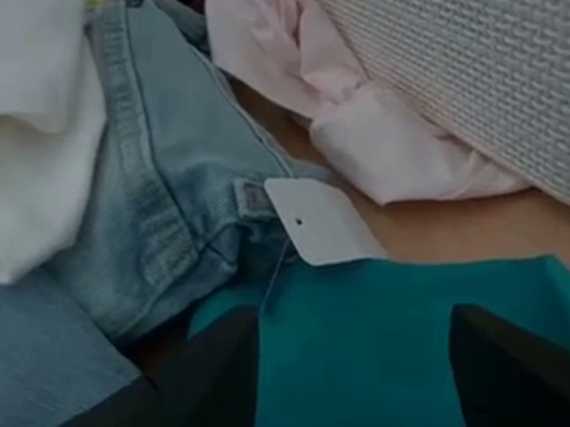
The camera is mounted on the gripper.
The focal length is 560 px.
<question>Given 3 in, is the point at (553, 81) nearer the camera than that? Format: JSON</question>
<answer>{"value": false}</answer>
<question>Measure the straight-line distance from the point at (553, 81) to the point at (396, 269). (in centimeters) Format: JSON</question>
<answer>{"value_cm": 7.7}</answer>
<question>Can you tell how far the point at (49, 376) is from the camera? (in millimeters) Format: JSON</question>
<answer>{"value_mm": 167}</answer>
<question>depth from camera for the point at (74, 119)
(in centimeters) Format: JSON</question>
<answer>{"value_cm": 20.2}</answer>
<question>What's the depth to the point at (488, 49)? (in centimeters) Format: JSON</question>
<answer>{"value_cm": 17.6}</answer>
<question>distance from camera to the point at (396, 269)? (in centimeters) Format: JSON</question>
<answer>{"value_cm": 19.2}</answer>
